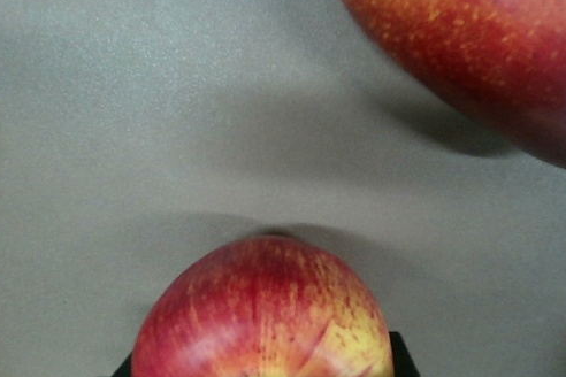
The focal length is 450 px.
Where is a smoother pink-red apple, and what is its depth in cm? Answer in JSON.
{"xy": [265, 368], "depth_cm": 10.6}
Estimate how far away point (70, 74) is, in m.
0.15
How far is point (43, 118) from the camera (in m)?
0.16
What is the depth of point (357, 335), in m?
0.11
